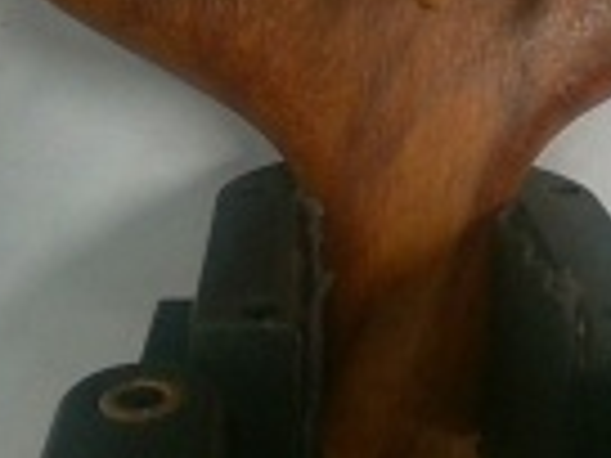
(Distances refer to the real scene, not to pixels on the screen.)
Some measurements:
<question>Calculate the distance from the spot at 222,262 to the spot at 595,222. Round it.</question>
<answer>3 centimetres</answer>
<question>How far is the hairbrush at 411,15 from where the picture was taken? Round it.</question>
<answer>8 centimetres</answer>
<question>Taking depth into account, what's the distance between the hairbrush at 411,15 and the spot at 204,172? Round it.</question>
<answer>3 centimetres</answer>
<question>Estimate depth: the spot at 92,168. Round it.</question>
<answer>10 centimetres</answer>
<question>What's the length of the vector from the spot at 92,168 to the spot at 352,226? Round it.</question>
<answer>3 centimetres</answer>
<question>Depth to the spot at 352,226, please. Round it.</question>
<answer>8 centimetres</answer>
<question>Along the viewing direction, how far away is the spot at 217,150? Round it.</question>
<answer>10 centimetres</answer>
